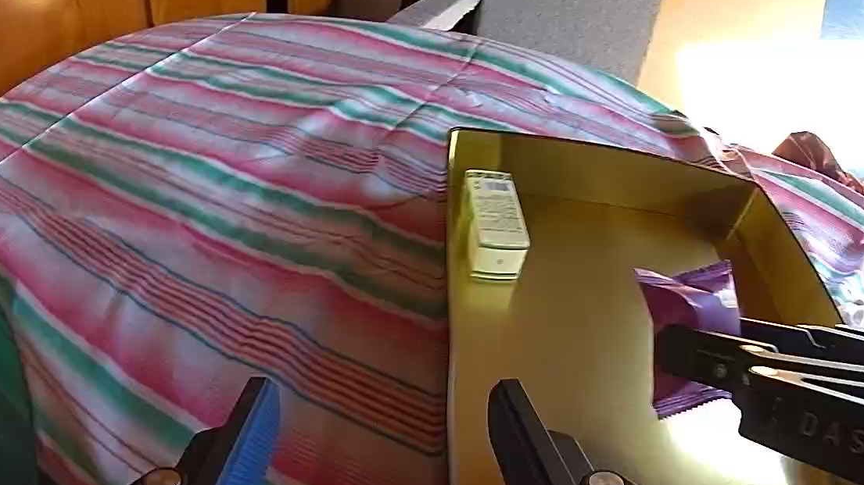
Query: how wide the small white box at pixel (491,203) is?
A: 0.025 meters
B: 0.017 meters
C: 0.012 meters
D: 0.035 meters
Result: D
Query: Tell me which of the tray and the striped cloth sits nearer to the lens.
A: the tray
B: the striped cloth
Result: A
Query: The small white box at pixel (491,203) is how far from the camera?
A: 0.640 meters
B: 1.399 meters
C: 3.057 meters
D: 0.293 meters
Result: D
